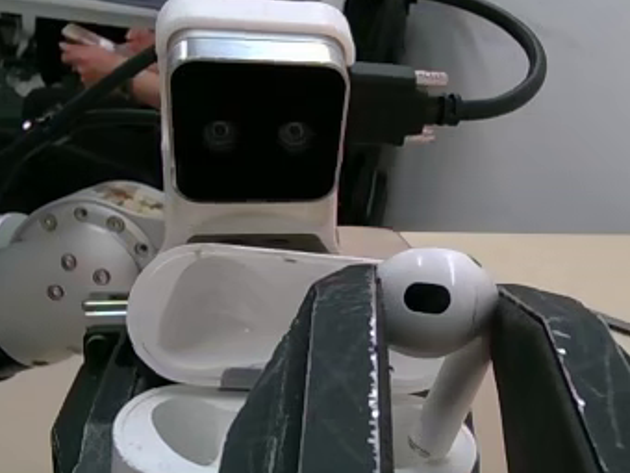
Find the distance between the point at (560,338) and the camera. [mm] 74 mm
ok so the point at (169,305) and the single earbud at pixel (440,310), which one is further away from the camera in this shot The point at (169,305)
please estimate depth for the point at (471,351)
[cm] 10.2 cm
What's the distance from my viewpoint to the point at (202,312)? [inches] 5.8 in
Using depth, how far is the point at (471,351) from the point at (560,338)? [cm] 2.9 cm
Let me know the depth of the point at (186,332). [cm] 14.6 cm
